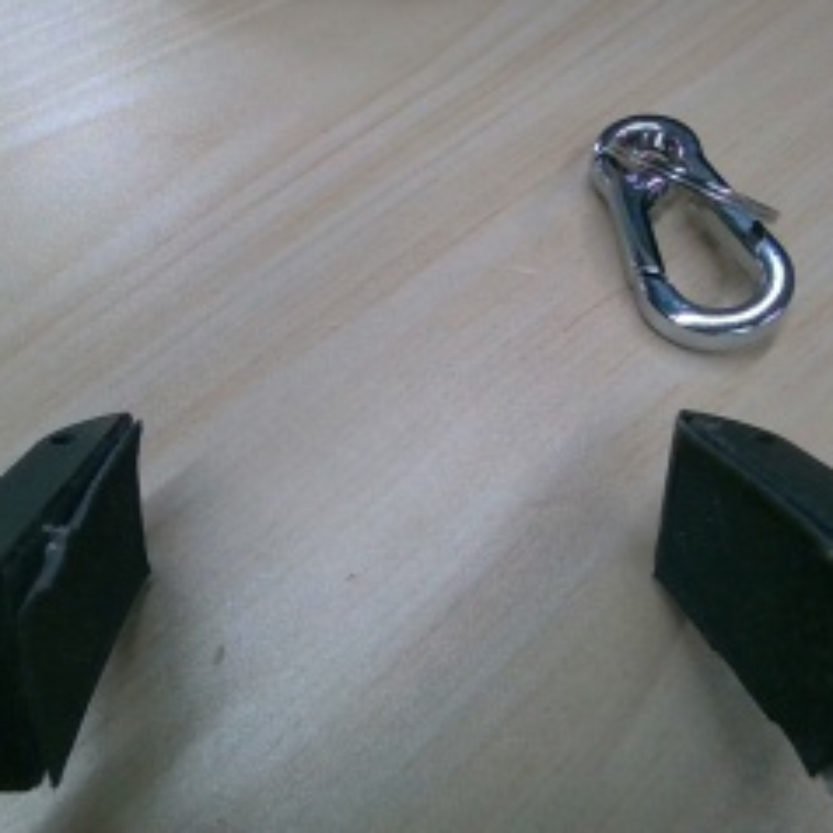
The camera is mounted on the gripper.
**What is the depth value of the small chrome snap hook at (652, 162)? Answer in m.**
Approximately 0.134 m.

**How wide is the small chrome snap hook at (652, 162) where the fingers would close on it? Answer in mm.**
Approximately 25 mm.

